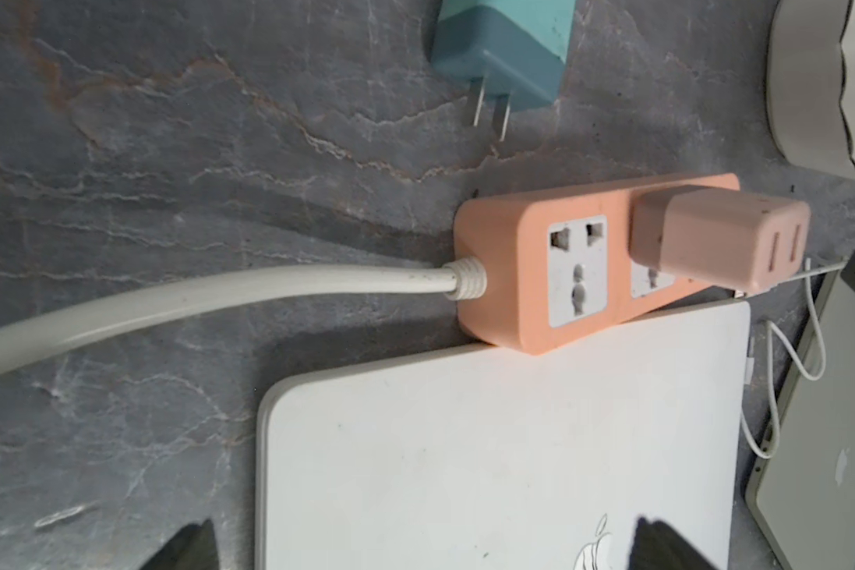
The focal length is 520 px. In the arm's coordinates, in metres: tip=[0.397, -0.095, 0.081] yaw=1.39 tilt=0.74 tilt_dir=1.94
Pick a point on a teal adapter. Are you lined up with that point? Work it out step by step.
Teal adapter: pixel (501, 40)
Going straight down, the gripper lands at: (284, 429)
Gap right in the picture ≈ 0.066 m
Gap up in the picture ≈ 0.102 m
Picture right, in the arm's axes = (cos(yaw), sin(yaw)) = (cos(1.39), sin(1.39)) = (0.180, 0.984)
Picture up, in the arm's axes = (-sin(yaw), cos(yaw)) = (-0.984, 0.180)
Move = gap right · picture right + gap up · picture up = 0.066 · (0.180, 0.984) + 0.102 · (-0.984, 0.180) = (-0.088, 0.083) m
Goal = tip + move = (0.397, -0.095) + (-0.088, 0.083) = (0.309, -0.012) m
Length of the move = √((-0.088)² + 0.083²) = 0.121 m
Lined up (within 0.02 m)? 0.121 ≥ 0.02, so no
